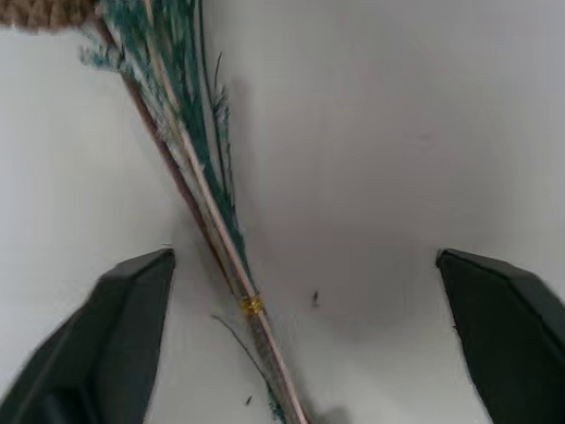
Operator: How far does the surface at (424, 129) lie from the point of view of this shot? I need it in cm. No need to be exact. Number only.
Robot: 12
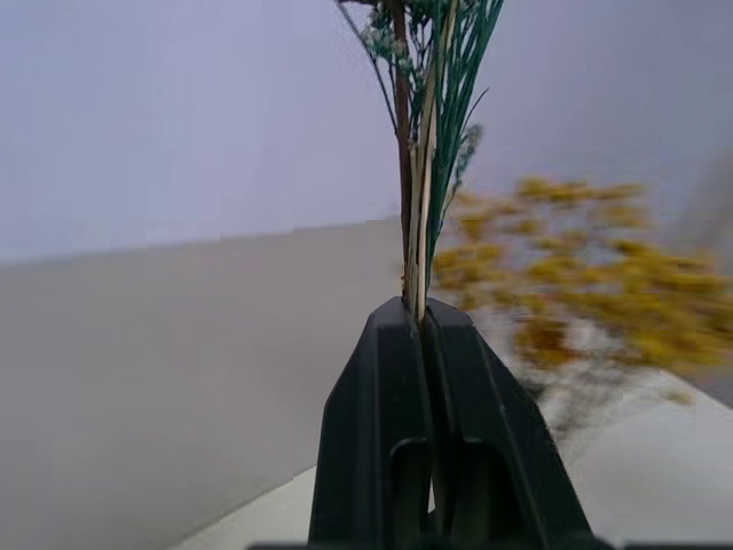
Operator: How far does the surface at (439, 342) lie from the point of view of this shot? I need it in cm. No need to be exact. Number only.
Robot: 8
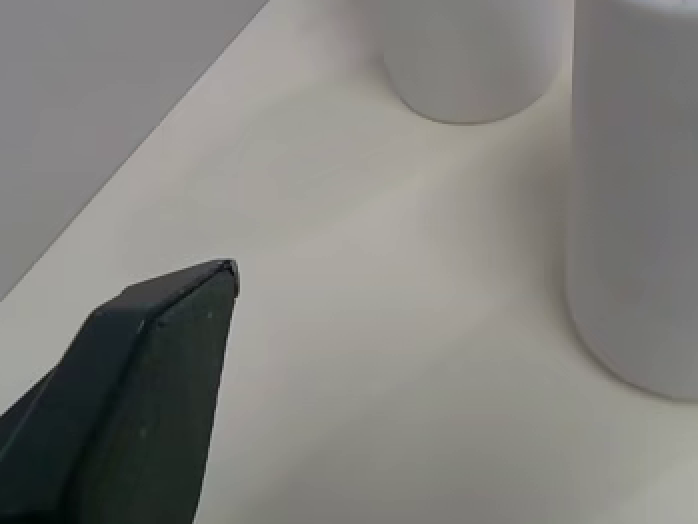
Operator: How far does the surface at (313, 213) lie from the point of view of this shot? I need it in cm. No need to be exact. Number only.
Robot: 32
